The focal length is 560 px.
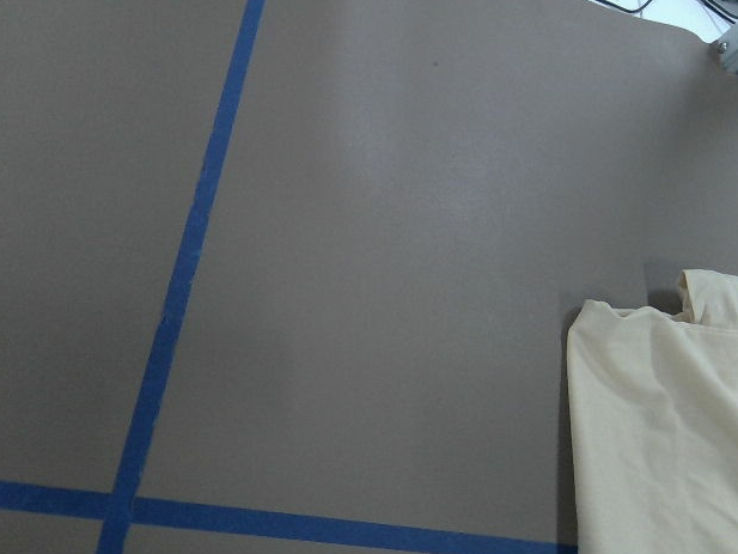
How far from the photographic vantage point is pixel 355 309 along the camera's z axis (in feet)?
0.93

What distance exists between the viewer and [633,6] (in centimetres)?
64.5

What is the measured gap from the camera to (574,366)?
30.7cm

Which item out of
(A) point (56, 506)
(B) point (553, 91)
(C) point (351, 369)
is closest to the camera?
(A) point (56, 506)

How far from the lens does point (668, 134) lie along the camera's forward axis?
407 millimetres

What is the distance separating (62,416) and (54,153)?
0.13m

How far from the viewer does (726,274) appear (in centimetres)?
34.5

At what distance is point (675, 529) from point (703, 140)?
11.34 inches

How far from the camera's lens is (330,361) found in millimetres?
269

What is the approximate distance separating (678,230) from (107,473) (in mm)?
366

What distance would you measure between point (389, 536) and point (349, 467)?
3.4 centimetres

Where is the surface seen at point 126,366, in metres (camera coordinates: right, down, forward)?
(-0.105, 0.039, 0.242)

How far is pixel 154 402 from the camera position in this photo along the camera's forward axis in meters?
0.24

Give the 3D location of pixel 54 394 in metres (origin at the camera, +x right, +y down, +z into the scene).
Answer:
(-0.130, 0.048, 0.230)

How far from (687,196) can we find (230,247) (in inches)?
12.41

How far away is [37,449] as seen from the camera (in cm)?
22.1

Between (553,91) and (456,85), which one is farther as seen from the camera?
(553,91)

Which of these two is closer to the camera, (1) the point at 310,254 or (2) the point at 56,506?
(2) the point at 56,506

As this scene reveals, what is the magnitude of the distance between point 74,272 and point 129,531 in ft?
0.37

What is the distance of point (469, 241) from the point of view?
320mm

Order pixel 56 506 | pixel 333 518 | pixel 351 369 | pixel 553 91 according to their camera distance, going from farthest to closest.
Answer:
pixel 553 91 > pixel 351 369 > pixel 333 518 > pixel 56 506

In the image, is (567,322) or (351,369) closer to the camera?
(351,369)

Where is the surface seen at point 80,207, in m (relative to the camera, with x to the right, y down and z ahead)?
(-0.135, -0.033, 0.262)
